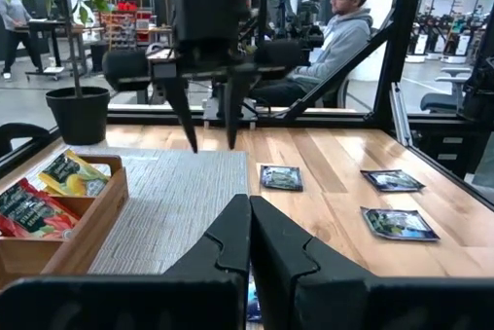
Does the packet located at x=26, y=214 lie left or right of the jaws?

left

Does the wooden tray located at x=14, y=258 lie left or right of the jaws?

left

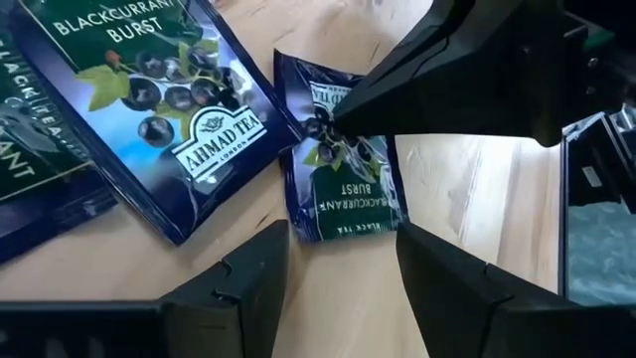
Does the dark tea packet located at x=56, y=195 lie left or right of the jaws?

left

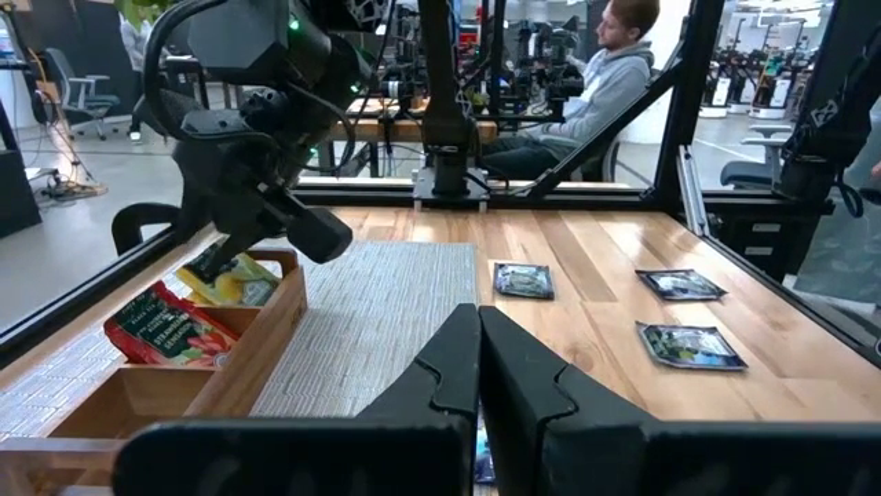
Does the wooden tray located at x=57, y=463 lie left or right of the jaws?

left

